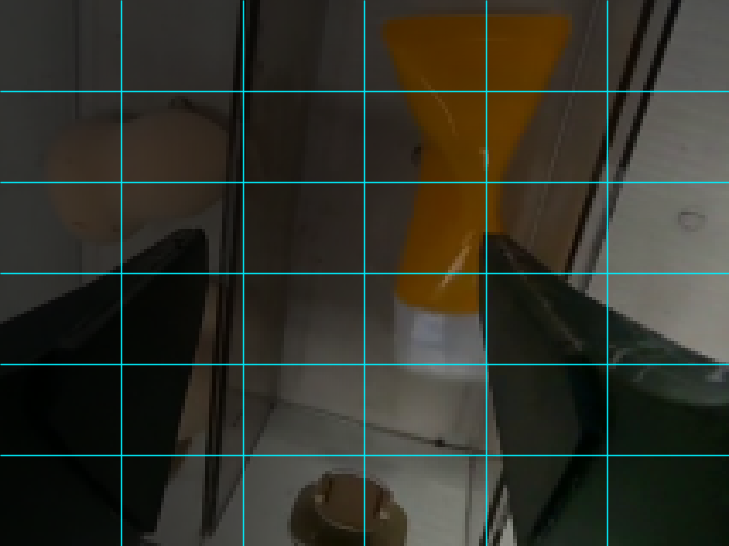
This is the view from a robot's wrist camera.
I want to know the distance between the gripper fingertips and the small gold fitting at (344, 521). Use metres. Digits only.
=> 0.118
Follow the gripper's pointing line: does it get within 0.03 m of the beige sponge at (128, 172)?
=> no
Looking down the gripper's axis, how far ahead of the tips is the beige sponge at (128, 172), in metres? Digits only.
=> 0.040
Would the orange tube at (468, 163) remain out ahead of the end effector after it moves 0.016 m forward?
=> yes
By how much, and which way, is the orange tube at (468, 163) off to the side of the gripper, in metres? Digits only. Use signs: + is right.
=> 0.030
